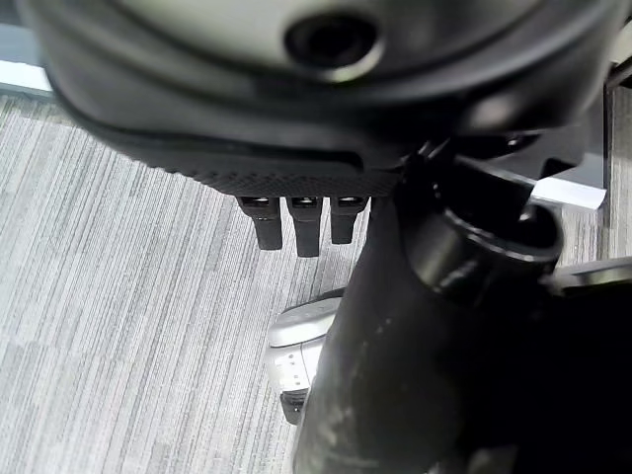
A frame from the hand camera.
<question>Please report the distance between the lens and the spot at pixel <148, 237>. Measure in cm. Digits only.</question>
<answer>65.0</answer>
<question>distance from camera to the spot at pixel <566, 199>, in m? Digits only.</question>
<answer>0.594</answer>
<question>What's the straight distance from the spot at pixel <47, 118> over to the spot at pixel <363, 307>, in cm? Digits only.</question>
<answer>92.1</answer>
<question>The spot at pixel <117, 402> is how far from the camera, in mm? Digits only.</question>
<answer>596</answer>
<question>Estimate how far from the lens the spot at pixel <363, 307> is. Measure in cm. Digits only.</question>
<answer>7.8</answer>
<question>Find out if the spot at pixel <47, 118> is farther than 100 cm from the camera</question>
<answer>no</answer>
